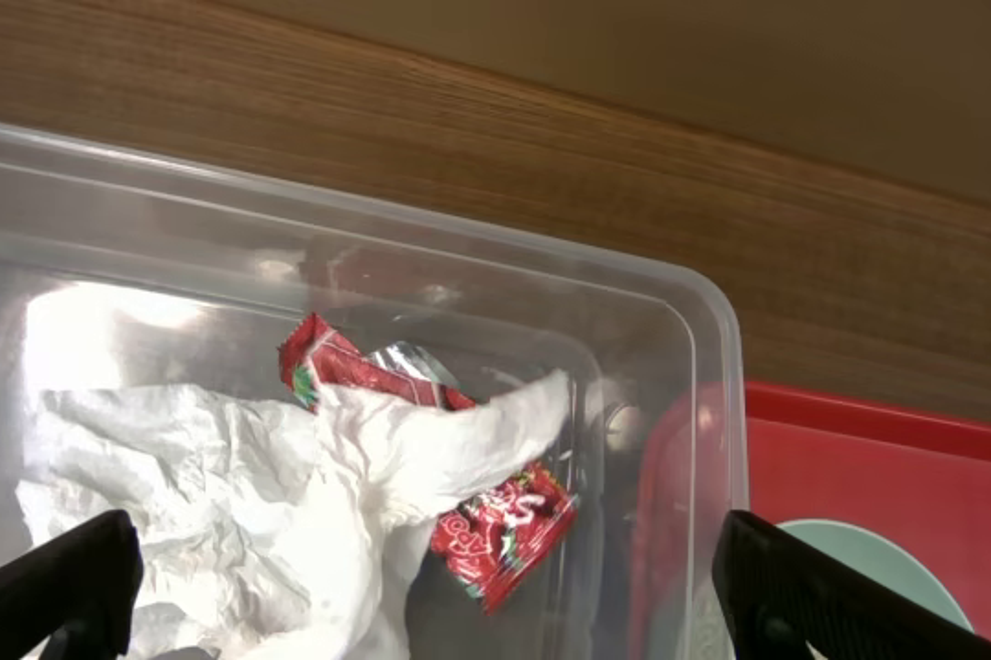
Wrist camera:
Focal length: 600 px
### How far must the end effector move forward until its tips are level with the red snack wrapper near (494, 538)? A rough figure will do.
roughly 10 centimeters

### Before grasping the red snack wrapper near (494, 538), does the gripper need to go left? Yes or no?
no

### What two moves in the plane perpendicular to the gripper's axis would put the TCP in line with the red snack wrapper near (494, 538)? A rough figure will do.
right 2 centimeters, then down 10 centimeters

